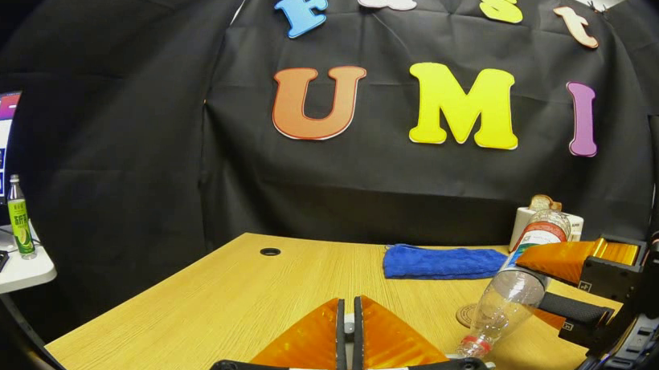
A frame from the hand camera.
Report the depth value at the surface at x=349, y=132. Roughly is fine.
Approx. 74 centimeters
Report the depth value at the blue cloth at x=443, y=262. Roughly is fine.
Approx. 51 centimeters
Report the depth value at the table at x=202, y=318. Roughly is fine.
Approx. 30 centimeters
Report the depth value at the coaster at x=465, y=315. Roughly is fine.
Approx. 32 centimeters
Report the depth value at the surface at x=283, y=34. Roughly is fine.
Approx. 81 centimeters
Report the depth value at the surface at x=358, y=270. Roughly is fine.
Approx. 53 centimeters
